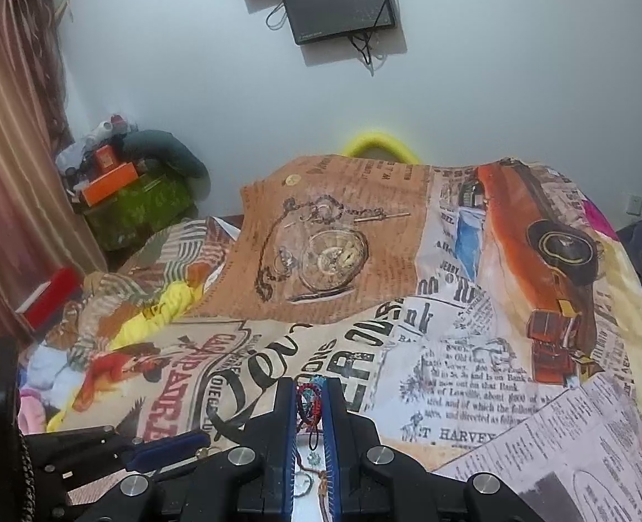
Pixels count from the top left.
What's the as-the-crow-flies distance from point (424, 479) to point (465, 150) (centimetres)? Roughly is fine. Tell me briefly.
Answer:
Measured in 3D, the distance from point (424, 479) to point (465, 150) is 141 centimetres.
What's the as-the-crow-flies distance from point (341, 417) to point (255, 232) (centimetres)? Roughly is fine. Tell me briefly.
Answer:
Measured in 3D, the distance from point (341, 417) to point (255, 232) is 62 centimetres.
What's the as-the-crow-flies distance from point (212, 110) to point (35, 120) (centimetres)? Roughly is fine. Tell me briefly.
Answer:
Measured in 3D, the distance from point (212, 110) to point (35, 120) is 107 centimetres.
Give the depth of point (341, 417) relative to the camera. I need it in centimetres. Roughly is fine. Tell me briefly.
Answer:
Seen from the camera, point (341, 417) lies at a depth of 9 centimetres.
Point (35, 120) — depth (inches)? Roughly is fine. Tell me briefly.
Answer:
Relative to the camera, point (35, 120) sits at a depth of 51 inches.
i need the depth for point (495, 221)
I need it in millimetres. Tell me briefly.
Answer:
Along the camera's viewing axis, point (495, 221) is 592 millimetres out.
